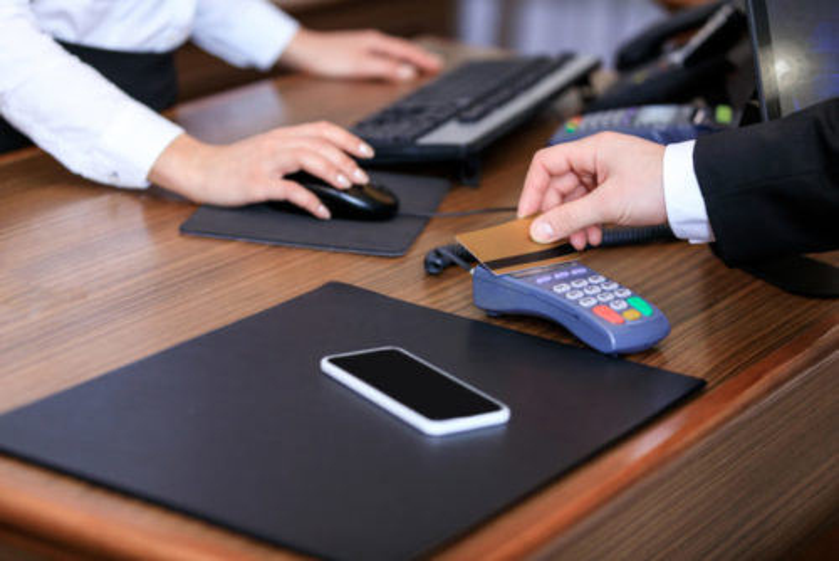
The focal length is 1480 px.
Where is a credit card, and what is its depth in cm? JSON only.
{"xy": [514, 247], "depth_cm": 109.7}
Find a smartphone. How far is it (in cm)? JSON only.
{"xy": [415, 390], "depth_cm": 96.3}
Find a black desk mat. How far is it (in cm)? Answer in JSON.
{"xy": [329, 229], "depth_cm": 125.4}
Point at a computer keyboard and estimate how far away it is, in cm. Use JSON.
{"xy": [470, 106], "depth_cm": 149.6}
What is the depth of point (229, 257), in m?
1.208
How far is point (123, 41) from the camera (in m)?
1.546
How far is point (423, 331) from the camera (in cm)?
106.0
